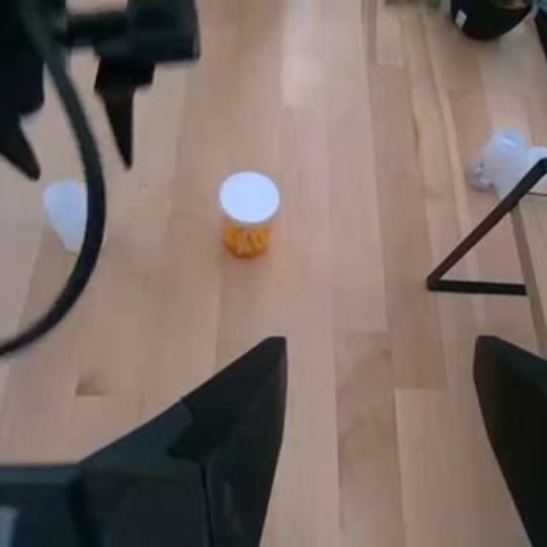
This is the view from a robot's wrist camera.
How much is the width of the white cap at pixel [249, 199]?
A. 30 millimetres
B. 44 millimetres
B.
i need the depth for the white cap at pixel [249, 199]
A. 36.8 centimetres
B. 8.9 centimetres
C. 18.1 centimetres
A.
